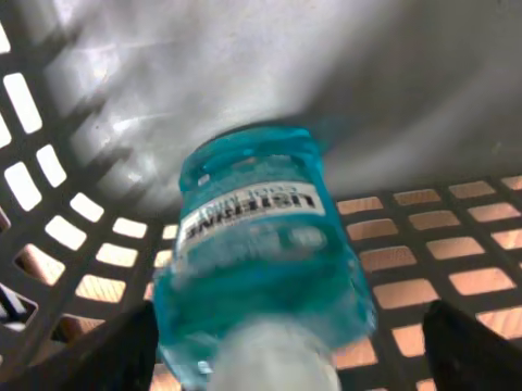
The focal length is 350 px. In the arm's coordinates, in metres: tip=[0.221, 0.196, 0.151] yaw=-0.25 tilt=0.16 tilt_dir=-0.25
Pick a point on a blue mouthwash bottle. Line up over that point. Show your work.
Blue mouthwash bottle: pixel (258, 232)
Where the gripper would land: (284, 321)
Gap right in the picture ≈ -0.004 m
Gap up in the picture ≈ 0.012 m
Picture right, in the arm's axes = (cos(yaw), sin(yaw)) = (cos(-0.25), sin(-0.25)) = (0.969, -0.247)
Picture up, in the arm's axes = (-sin(yaw), cos(yaw)) = (0.247, 0.969)
Move = gap right * picture right + gap up * picture up = -0.004 * (0.969, -0.247) + 0.012 * (0.247, 0.969) = (-0.001, 0.013) m
Goal = tip + move = (0.221, 0.196) + (-0.001, 0.013) = (0.220, 0.209) m
Length of the move = sqrt((-0.001)^2 + 0.013^2) = 0.013 m
Lined up to begin with (within 0.02 m)? 0.013 < 0.02, so yes
